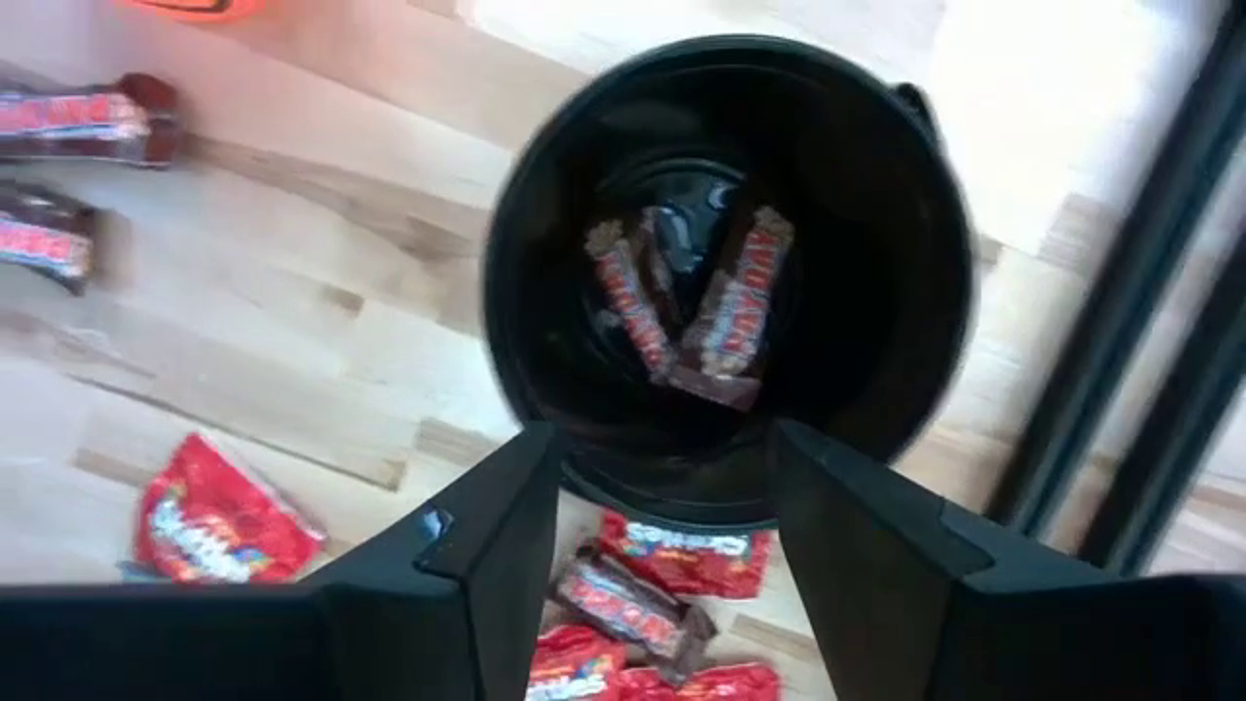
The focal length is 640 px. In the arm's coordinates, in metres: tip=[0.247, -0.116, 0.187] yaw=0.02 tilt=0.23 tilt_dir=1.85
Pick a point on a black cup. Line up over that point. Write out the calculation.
Black cup: at (857, 254)
Spot straight below the gripper: (669, 335)
Error right in the picture ≈ 0.071 m
Error up in the picture ≈ 0.036 m
Picture right, in the arm's axes = (cos(yaw), sin(yaw)) = (cos(0.02), sin(0.02)) = (1.000, 0.020)
Picture up, in the arm's axes = (-sin(yaw), cos(yaw)) = (-0.020, 1.000)
Move = error right · picture right + error up · picture up = 0.071 · (1.000, 0.020) + 0.036 · (-0.020, 1.000) = (0.070, 0.037) m
Goal = tip + move = (0.247, -0.116) + (0.070, 0.037) = (0.317, -0.079) m
Distance to move = √(0.070² + 0.037²) = 0.079 m
Lined up before the move (within 0.02 m)? 0.079 ≥ 0.02, so no
